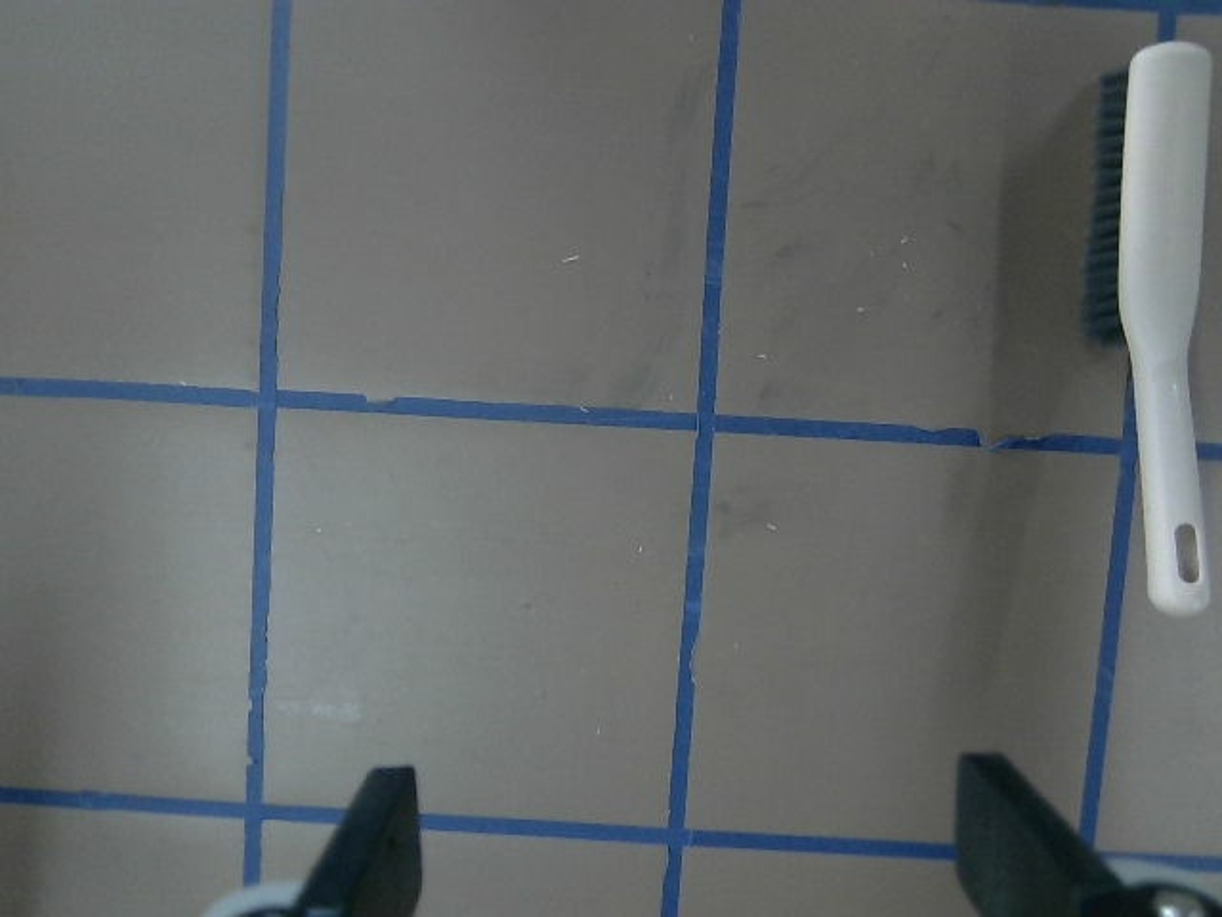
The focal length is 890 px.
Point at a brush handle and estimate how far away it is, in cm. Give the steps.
Position in the image: (1169, 75)
Edge pixels: (1164, 44), (1164, 612)
Apparent size = 612 - 44 = 568 px
Physical size ≈ 27.4 cm
Depth = focal length × physical size / apparent size = 890 × 27.4 / 568 = 42.9 cm
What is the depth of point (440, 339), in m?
0.492
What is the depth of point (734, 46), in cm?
47.8
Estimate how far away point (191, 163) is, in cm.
48.5
